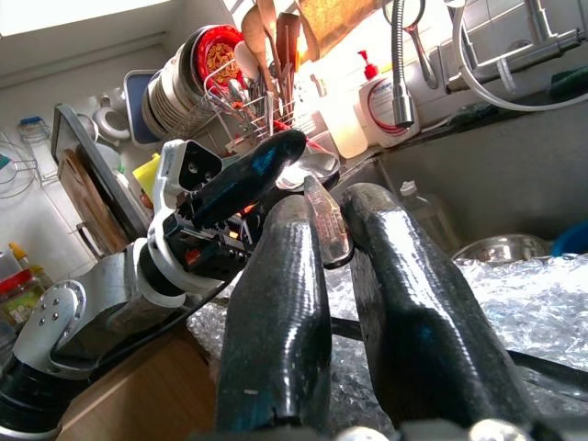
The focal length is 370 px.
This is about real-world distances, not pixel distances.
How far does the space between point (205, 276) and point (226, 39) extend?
0.673 m

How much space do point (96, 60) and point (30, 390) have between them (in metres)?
0.888

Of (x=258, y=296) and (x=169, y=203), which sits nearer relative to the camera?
(x=258, y=296)

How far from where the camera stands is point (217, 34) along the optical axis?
2.457ft

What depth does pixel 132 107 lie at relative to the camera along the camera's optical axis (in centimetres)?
93.1

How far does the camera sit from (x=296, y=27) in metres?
0.746

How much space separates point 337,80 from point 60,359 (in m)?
0.710

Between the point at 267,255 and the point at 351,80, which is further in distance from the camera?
the point at 351,80

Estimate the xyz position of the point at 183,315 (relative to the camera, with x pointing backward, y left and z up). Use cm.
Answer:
(-29.4, 8.7, -7.7)

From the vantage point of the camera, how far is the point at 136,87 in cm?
93.5

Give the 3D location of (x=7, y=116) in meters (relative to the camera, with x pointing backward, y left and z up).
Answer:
(-0.838, 0.653, 0.238)

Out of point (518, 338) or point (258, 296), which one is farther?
point (518, 338)

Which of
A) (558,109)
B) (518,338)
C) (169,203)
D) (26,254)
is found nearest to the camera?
(518,338)

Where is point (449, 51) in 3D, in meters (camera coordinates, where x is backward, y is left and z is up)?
(-0.602, -0.259, 0.278)

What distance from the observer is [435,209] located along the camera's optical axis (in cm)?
64.5

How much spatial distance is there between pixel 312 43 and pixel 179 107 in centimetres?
33.5

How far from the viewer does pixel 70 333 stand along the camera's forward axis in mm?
256

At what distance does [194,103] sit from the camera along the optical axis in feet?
2.676

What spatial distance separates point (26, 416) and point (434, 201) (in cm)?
61.3

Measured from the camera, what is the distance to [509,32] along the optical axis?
0.527m

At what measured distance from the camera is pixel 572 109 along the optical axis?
46.1 centimetres

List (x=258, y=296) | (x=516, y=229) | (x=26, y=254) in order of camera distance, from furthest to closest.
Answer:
(x=26, y=254)
(x=516, y=229)
(x=258, y=296)

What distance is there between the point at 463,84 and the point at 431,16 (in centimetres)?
15.8
